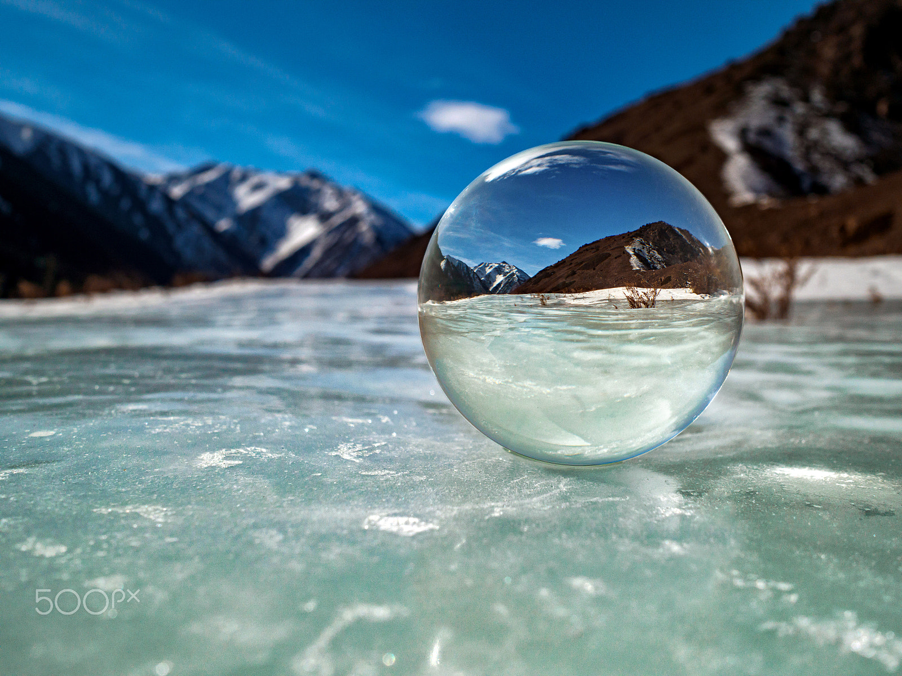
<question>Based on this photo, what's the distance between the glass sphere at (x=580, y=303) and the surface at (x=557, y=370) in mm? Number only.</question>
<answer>18</answer>
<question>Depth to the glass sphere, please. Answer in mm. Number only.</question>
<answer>151</answer>
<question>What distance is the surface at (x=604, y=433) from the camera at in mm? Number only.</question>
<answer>163</answer>
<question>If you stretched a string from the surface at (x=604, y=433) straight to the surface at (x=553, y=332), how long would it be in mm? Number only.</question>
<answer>30</answer>
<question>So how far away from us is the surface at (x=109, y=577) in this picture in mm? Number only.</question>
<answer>119</answer>
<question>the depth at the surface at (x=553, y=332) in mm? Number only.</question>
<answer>155</answer>
